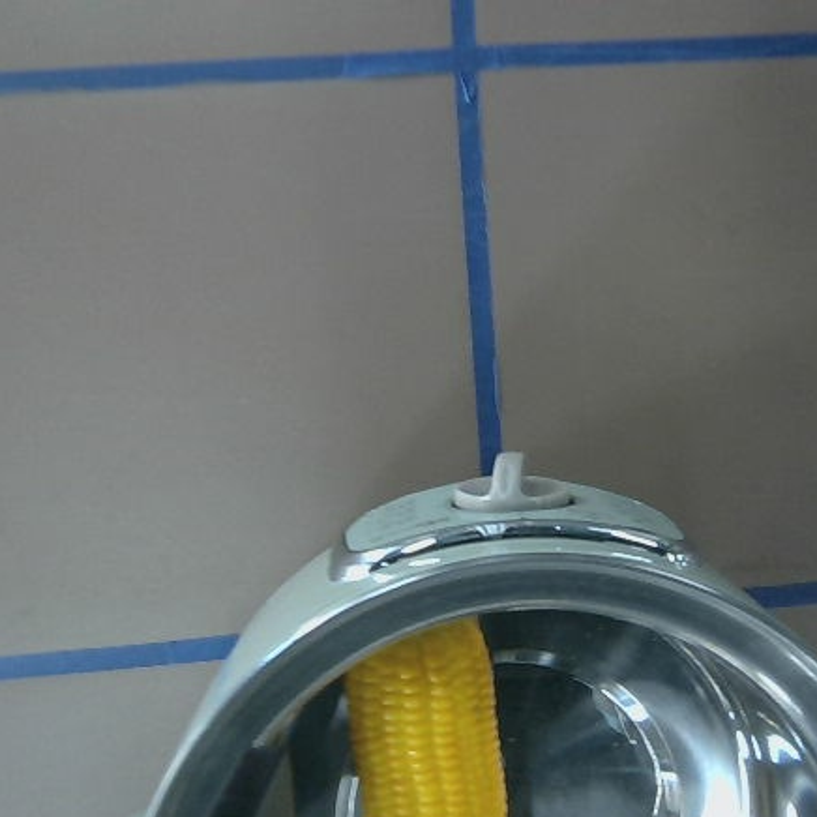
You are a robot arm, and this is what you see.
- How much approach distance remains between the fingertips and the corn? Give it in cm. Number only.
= 11
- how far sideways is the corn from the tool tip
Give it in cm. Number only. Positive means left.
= 3
